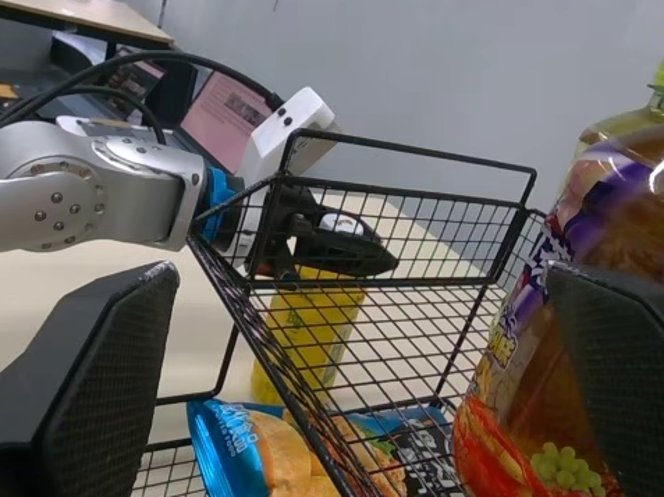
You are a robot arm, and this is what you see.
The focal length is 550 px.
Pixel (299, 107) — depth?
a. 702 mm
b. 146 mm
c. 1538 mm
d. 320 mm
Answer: d. 320 mm
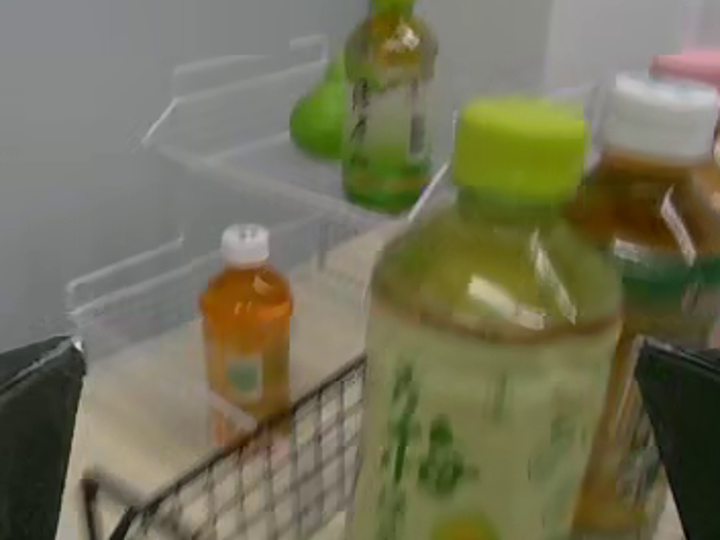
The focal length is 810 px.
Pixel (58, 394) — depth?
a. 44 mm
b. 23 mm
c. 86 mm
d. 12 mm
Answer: c. 86 mm
